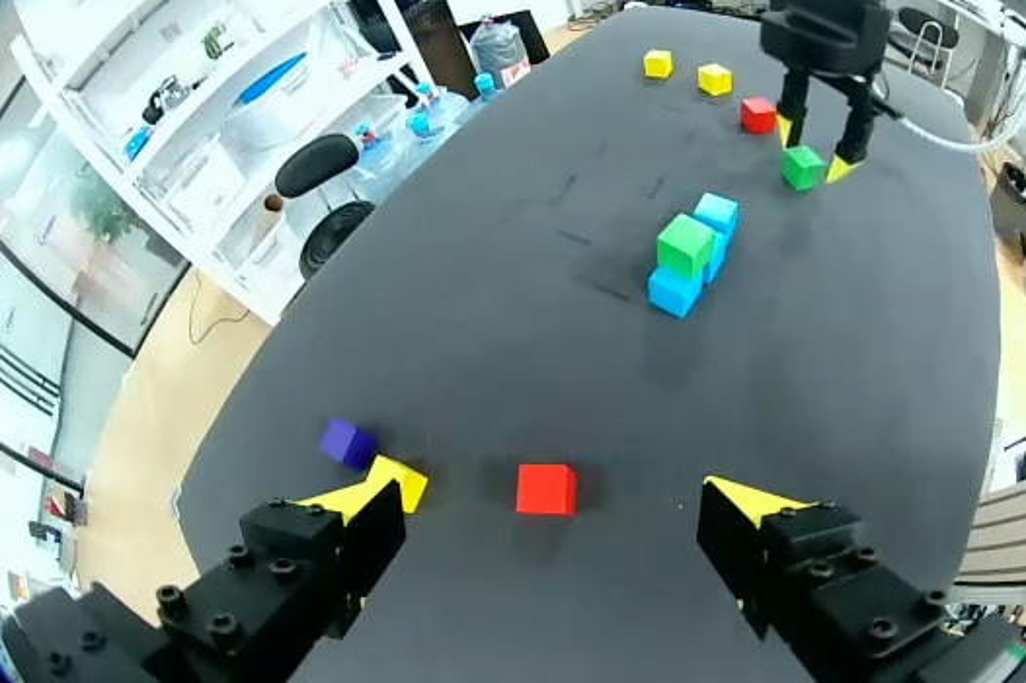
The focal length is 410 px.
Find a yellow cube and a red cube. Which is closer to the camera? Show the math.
Yellow cube: pixel (714, 79), depth ≈ 40.6 cm
Red cube: pixel (545, 484), depth ≈ 23.2 cm
Comparison: 23.2 < 40.6
Closer to the camera: red cube
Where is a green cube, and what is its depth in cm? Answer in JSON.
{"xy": [683, 244], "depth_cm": 25.6}
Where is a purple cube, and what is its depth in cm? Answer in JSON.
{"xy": [346, 441], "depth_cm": 27.7}
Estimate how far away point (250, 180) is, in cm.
108.3
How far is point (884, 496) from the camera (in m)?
0.19
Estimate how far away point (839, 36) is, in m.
0.17
